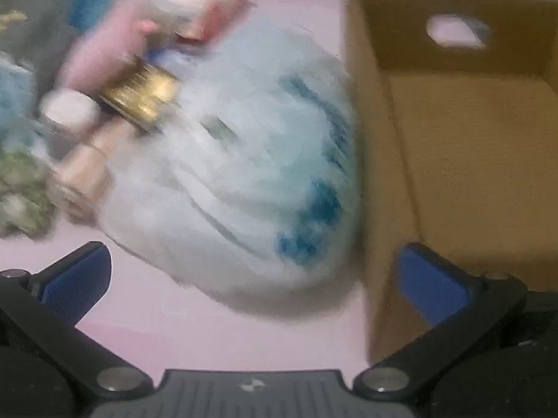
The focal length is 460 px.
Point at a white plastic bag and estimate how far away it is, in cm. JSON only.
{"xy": [244, 196], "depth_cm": 26.6}
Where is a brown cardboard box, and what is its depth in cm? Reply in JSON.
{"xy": [533, 155], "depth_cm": 38.0}
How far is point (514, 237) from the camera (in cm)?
30.9
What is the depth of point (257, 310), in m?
0.292
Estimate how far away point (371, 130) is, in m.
0.279
